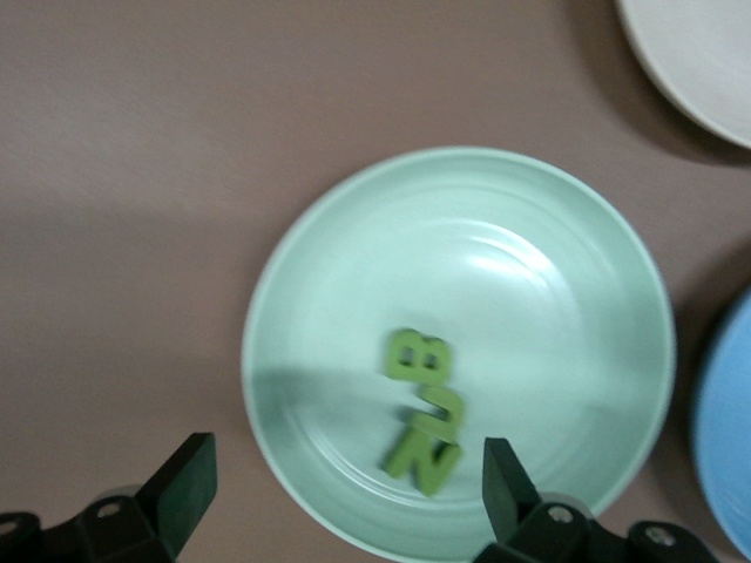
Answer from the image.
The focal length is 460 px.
(1) In 3D, how far are the fingertips from the green plate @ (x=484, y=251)?
Solution: 11.6cm in a straight line.
